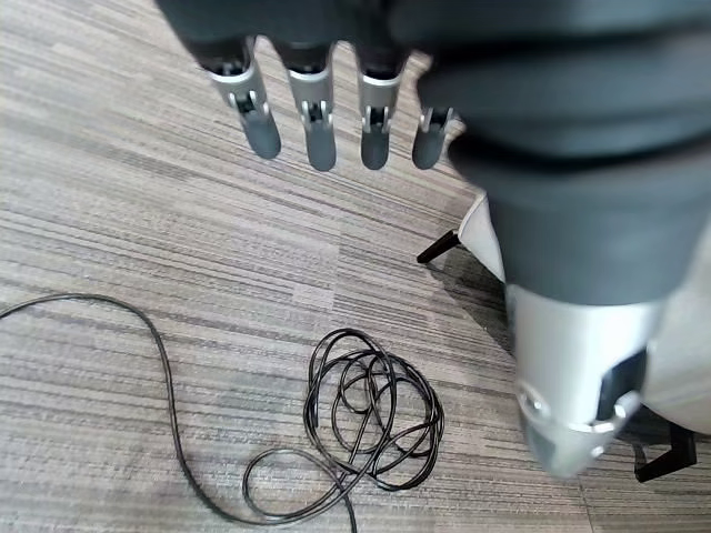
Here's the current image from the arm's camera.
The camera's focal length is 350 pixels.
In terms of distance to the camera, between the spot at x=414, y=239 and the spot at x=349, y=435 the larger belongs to the spot at x=414, y=239.
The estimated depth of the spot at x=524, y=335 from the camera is 97 millimeters.
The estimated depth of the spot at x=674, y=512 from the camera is 671 millimeters.
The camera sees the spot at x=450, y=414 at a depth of 583 millimeters.
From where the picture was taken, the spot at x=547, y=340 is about 92 millimeters away.
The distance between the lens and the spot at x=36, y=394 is 381 millimeters.
